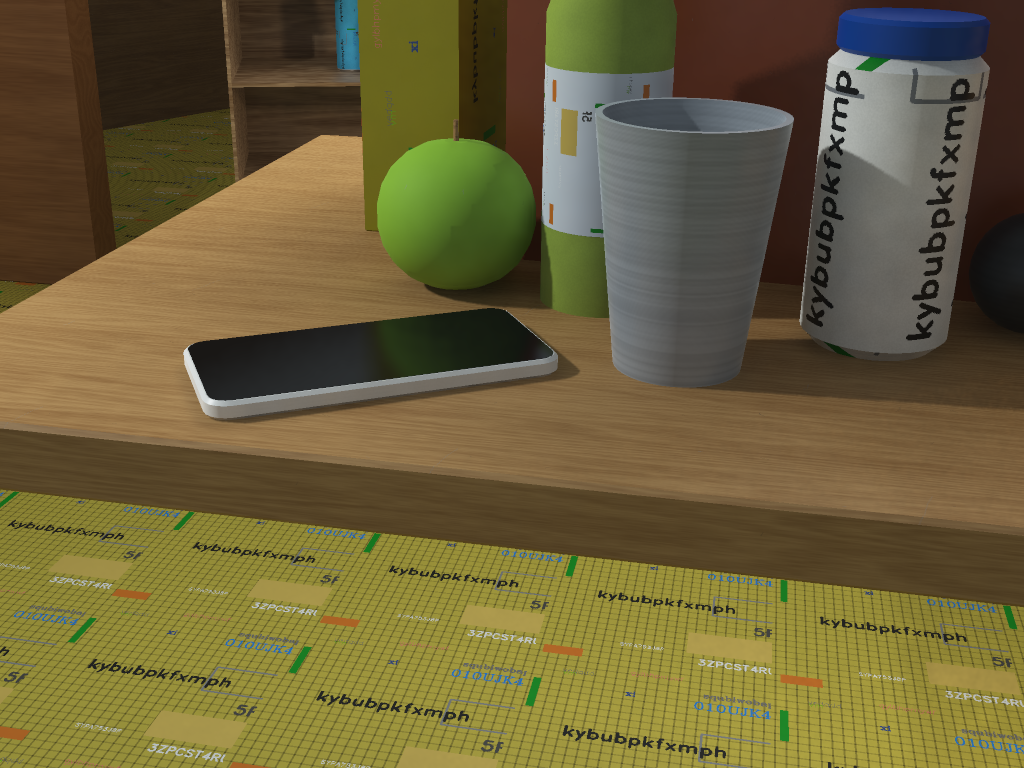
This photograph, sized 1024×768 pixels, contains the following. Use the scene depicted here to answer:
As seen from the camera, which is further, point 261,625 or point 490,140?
point 261,625

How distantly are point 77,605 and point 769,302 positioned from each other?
3.937 feet

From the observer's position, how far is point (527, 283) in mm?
636

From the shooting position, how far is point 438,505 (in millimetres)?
442

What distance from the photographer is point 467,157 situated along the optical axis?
0.59m

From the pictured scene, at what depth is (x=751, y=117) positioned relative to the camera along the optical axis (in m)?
0.52

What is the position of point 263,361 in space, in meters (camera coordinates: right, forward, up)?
(-0.103, 0.508, 0.009)

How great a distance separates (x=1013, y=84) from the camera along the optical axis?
0.58m

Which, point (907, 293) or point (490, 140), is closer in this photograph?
point (907, 293)

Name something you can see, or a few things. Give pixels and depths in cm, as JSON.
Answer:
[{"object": "cup", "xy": [686, 230], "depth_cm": 47.6}]

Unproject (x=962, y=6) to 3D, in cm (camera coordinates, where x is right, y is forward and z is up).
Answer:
(21.0, 57.0, 17.6)

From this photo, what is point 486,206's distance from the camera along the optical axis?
583mm

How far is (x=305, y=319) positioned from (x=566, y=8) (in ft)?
0.61

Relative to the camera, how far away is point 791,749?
51.59 inches

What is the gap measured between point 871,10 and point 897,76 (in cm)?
4.9

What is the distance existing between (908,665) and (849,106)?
43.29 inches

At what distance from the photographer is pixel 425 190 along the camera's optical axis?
0.58 metres

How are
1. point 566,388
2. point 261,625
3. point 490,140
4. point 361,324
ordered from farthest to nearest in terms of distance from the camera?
point 261,625 → point 490,140 → point 361,324 → point 566,388
